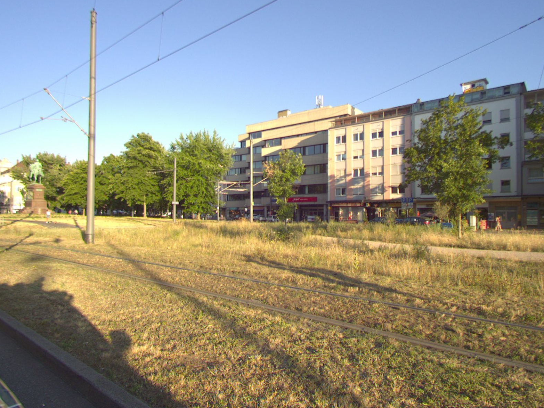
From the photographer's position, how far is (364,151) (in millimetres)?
57357

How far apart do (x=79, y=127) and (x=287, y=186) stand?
1042 centimetres

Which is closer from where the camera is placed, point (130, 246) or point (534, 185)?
point (130, 246)

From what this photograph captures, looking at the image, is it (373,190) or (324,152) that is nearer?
(373,190)

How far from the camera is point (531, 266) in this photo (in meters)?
10.1

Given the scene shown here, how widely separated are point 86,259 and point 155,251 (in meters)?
2.74

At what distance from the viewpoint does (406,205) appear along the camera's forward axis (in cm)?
4352

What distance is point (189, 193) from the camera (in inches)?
2381

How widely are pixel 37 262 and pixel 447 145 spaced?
4145 centimetres

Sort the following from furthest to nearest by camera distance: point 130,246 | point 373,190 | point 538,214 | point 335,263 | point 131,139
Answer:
point 131,139
point 373,190
point 538,214
point 130,246
point 335,263

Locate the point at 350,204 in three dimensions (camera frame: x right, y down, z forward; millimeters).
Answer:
(13186, 13, 58652)

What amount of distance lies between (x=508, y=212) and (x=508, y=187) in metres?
3.15

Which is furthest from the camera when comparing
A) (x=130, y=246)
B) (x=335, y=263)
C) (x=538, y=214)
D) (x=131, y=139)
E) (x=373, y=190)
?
(x=131, y=139)

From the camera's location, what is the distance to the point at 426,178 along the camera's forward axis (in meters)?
43.2

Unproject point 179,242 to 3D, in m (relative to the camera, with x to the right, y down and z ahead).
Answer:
(-4.96, 1.99, 18.42)

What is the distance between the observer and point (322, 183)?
68807mm

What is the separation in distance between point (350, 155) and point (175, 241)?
1790 inches

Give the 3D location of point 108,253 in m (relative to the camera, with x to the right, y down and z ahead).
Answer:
(-6.33, 1.88, 13.27)

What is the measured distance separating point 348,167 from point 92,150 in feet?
157

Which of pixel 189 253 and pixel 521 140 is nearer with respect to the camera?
pixel 189 253

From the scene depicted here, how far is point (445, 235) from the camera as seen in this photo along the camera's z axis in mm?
19021

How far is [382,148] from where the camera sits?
5563 cm

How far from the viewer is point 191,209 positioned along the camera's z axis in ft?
201
